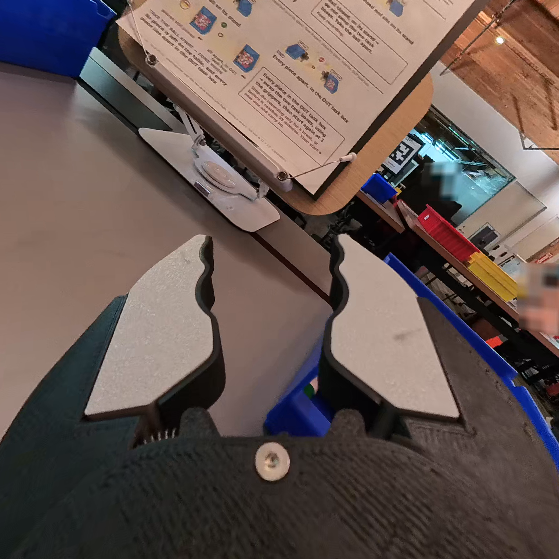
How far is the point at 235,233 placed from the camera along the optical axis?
0.390 meters

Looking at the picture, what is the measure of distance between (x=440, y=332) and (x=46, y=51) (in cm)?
50.3

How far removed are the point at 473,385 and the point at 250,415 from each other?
17.9 centimetres

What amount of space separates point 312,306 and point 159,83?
32.6 centimetres

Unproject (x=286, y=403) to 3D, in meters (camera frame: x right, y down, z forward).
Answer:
(0.004, 0.073, 0.184)

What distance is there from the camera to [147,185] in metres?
0.329

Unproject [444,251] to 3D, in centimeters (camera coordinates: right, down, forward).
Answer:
(83.7, -15.2, 152.8)

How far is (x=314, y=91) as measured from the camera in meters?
0.330

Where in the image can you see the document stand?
[300,36]

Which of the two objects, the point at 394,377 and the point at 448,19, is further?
the point at 448,19

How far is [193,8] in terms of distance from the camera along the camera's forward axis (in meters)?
0.308

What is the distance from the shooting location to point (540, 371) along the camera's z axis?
4.492 meters

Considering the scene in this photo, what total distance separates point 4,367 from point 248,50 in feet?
1.203

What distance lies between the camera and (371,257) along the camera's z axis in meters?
0.110

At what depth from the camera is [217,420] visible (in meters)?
0.201

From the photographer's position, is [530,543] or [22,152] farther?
[22,152]

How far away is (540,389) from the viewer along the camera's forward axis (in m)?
4.549

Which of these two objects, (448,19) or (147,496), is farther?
(448,19)
